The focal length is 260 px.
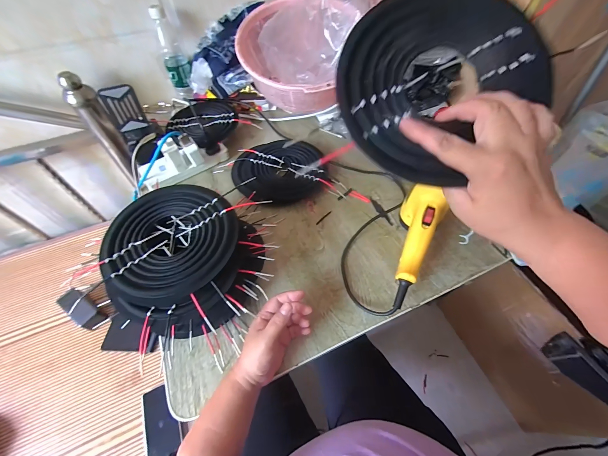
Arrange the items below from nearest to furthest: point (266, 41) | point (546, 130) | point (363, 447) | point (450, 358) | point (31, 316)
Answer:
point (546, 130) → point (363, 447) → point (266, 41) → point (31, 316) → point (450, 358)

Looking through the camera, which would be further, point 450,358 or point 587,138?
point 450,358

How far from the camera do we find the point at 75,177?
2.602 feet

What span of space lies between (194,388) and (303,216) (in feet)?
1.10

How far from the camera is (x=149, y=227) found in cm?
36.2

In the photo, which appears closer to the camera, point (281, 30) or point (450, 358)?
point (281, 30)

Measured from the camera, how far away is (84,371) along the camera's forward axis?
2.222ft

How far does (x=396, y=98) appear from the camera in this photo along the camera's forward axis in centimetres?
22.8

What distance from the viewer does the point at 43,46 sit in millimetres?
584

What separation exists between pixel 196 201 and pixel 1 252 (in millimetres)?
979

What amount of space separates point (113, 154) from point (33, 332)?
54.4 cm

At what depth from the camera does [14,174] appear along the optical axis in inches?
31.19

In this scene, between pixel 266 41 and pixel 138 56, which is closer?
pixel 266 41

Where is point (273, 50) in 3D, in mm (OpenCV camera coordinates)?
(-71, -424, 613)

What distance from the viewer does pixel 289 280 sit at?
1.468ft

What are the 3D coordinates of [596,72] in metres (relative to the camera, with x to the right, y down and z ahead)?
(0.634, -0.336, 0.555)

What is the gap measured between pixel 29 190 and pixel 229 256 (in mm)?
909

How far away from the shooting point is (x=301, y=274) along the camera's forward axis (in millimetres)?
453

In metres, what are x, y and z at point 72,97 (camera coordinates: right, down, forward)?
(-0.550, -0.311, 0.609)

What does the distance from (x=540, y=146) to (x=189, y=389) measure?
475 millimetres

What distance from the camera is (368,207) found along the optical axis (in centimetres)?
53.5

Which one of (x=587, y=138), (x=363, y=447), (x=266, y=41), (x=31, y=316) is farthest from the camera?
(x=31, y=316)

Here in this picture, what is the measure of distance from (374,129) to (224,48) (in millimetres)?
642
